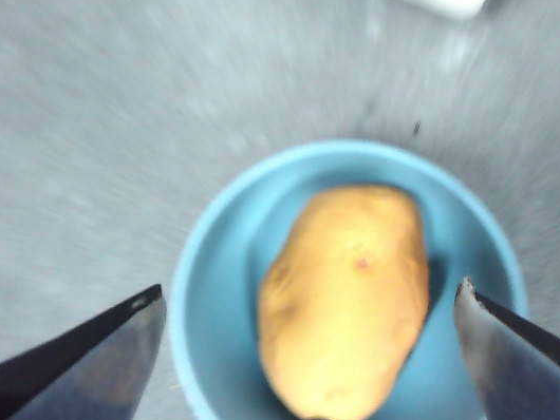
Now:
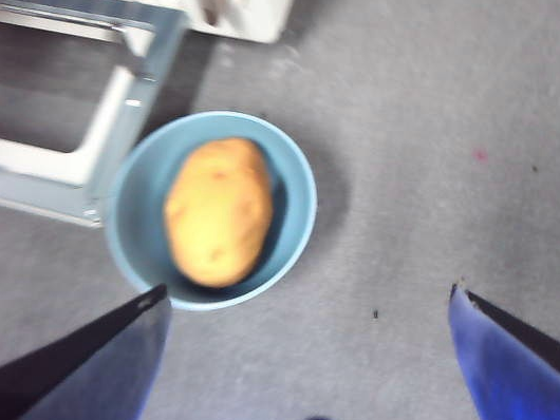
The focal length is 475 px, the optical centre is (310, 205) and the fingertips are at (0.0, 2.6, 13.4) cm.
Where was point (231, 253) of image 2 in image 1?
[362, 395]
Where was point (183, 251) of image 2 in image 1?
[282, 374]
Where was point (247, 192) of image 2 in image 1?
[403, 303]
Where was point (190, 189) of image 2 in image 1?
[312, 278]
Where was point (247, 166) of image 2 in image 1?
[408, 254]
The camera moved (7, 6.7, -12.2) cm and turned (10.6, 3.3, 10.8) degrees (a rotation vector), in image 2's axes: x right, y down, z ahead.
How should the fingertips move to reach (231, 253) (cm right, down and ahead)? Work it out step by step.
Match in image 1: (362, 395)
Lens distortion: small
Corrected for the turn = (362, 395) rotated by (-10.6, -3.3, -10.8) degrees = (385, 492)
Disparity in y = 492 - 253 = 239 px
Pixels from centre = 492 - 205 = 287 px
Depth = (focal length * move down - pixels from centre * move ahead) / disparity = (475 * 6.7 - 287 * (-12.2)) / 239 = (3182.5 - (-3501.4)) / 239 = 6683.9 / 239 = 28.0 cm
Right of the camera = (x - centre x) * depth / focal length = (231 - 310) * 28.0 / 475 = -4.7 cm
Down from the camera = (y - centre y) * depth / focal length = (253 - 205) * 28.0 / 475 = 2.8 cm
Offset = (right, down, depth) - fingertips = (-4.7, 2.8, 28.0) - (0.0, 2.6, 13.4) = (-4.7, 0.2, 14.6) cm
If I closed now, would that point be between the fingertips? no
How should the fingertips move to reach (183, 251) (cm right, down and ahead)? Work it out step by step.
Match in image 1: (282, 374)
Lens distortion: small
Corrected for the turn = (282, 374) rotated by (-10.6, -3.3, -10.8) degrees = (295, 487)
Disparity in y = 487 - 251 = 236 px
Pixels from centre = 487 - 205 = 282 px
Depth = (focal length * move down - pixels from centre * move ahead) / disparity = (475 * 6.7 - 282 * (-12.2)) / 236 = (3182.5 - (-3440.4)) / 236 = 6622.9 / 236 = 28.1 cm
Right of the camera = (x - centre x) * depth / focal length = (183 - 310) * 28.1 / 475 = -7.5 cm
Down from the camera = (y - centre y) * depth / focal length = (251 - 205) * 28.1 / 475 = 2.7 cm
Offset = (right, down, depth) - fingertips = (-7.5, 2.7, 28.1) - (0.0, 2.6, 13.4) = (-7.5, 0.1, 14.7) cm
If I closed now, would that point be between the fingertips? no
